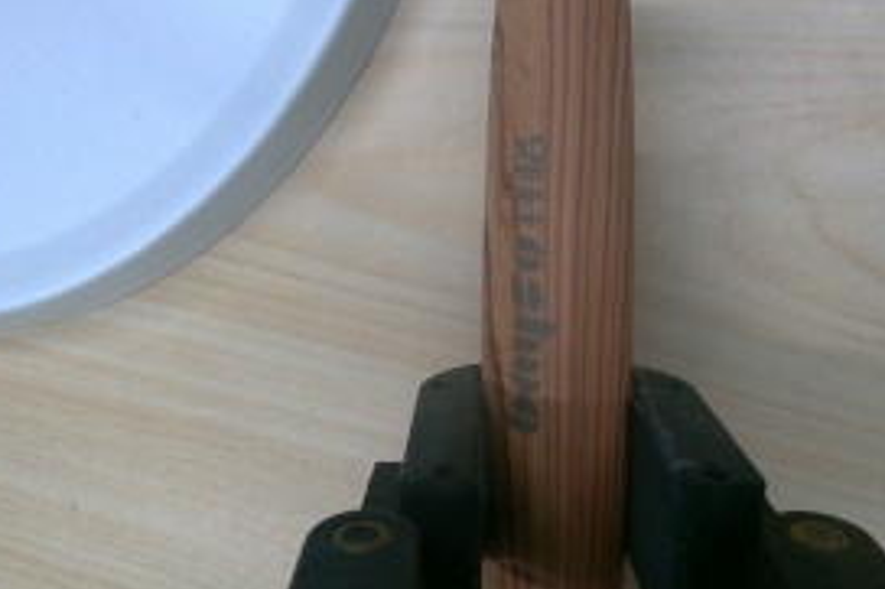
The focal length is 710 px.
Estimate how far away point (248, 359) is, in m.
0.143
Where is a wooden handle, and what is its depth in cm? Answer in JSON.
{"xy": [561, 148], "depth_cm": 8.4}
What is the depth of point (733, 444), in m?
0.079
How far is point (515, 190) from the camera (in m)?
0.087
